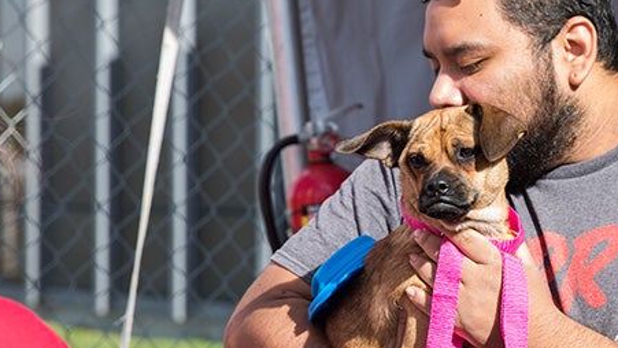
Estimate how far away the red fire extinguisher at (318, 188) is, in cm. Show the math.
Edge pixels: (331, 130), (294, 234)
True size ≈ 30.8 cm
Apparent size = √((331 - 294)² + (234 - 130)²) = 110 px
Focal length ≈ 1180 px
Depth = focal length × true size / apparent size = 1180 × 30.8 / 110 = 330.4 cm
